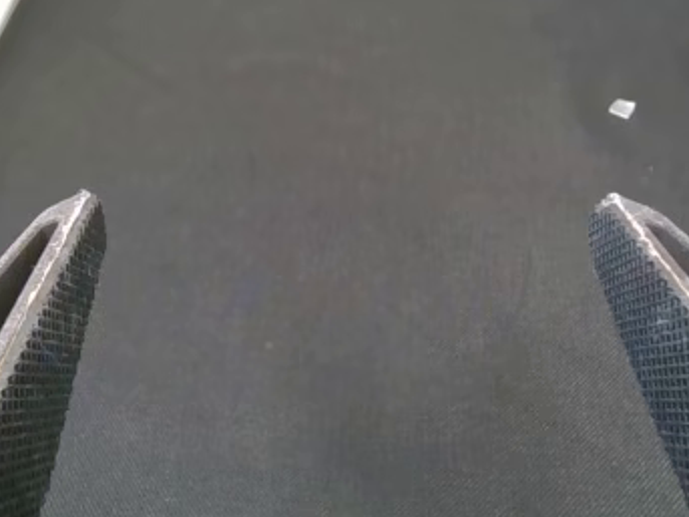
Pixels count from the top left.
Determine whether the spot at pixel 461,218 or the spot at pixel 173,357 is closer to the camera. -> spot at pixel 173,357
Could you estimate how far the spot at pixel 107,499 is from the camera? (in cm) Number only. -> 30.7
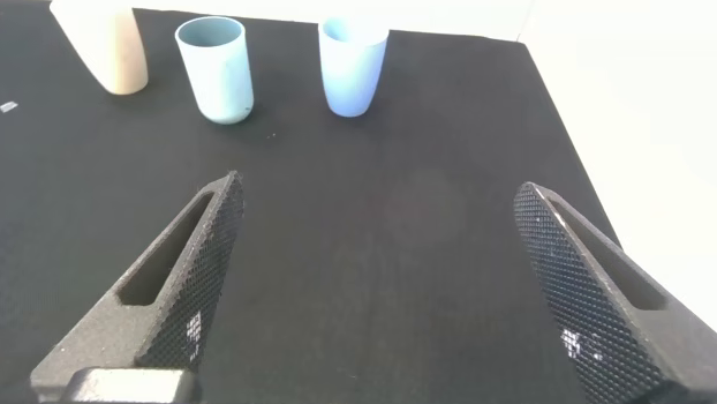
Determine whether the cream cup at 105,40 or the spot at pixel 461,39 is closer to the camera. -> cream cup at 105,40
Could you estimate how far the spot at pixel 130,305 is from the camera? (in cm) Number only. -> 7.9
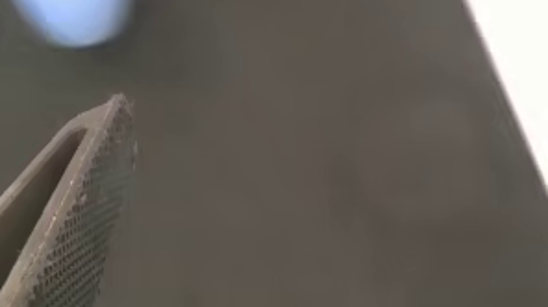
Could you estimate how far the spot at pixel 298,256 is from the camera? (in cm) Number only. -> 36.5
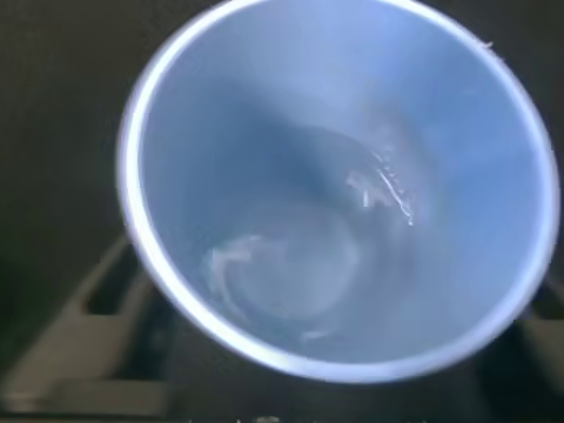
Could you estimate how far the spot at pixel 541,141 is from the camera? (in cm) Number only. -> 8.0
